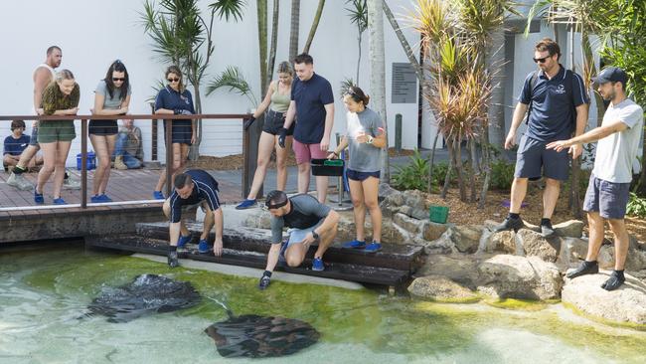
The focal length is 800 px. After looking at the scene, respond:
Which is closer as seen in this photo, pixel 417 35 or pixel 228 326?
pixel 228 326

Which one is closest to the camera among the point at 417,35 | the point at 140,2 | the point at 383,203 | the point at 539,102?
the point at 539,102

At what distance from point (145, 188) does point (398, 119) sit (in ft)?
20.4

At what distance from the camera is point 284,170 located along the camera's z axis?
28.3ft

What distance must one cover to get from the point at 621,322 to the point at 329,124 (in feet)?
10.6

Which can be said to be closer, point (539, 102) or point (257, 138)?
point (539, 102)

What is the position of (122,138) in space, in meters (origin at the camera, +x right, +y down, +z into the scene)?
(-3.05, -0.66, 12.23)

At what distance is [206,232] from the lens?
803cm

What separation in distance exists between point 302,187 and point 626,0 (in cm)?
366

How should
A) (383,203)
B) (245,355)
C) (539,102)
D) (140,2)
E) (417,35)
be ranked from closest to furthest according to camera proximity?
(245,355) → (539,102) → (383,203) → (140,2) → (417,35)

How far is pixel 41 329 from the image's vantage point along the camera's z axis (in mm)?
6098

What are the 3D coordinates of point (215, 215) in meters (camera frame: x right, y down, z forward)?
(-1.02, 0.32, 7.63)

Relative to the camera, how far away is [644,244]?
297 inches

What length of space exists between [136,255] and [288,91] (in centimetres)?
231

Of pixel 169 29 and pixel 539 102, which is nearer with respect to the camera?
pixel 539 102

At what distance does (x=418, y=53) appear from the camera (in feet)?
48.4

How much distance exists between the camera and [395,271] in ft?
24.0

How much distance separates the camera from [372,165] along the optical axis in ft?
24.1

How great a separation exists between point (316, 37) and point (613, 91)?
871cm

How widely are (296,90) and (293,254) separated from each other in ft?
5.65

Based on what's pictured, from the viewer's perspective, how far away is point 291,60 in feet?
42.8

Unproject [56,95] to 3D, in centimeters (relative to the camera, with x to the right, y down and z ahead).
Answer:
(-276, -89, 830)

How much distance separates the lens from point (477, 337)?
19.6 ft
